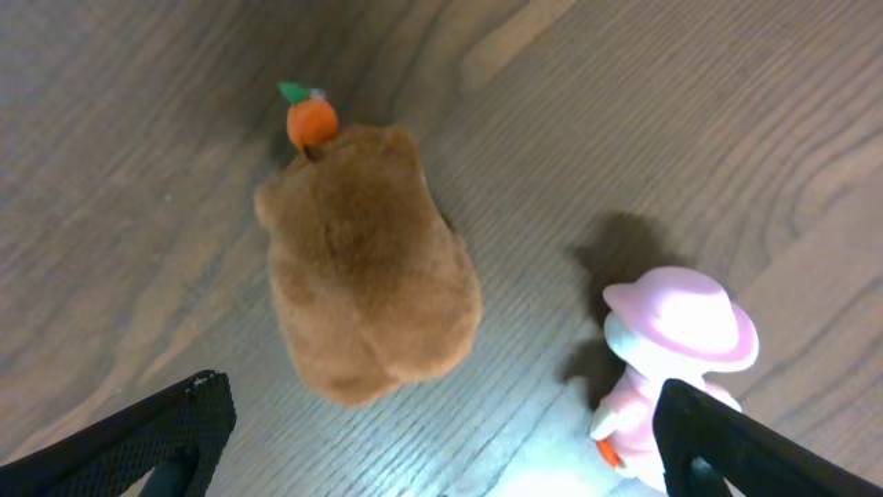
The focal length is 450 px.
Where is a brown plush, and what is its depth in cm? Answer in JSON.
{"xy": [375, 287], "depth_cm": 14.6}
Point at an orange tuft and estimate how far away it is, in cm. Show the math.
Pixel: (311, 123)
Edges: (286, 131), (335, 114)
Apparent size = sqrt((335 - 286)^2 + (131 - 114)^2) = 52 px
Real size ≈ 2.1 cm
Distance = focal length * real size / apparent size = 450 * 2.1 / 52 = 18.2 cm
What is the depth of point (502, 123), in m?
0.233
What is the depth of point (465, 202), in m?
0.233
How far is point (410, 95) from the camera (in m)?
0.229
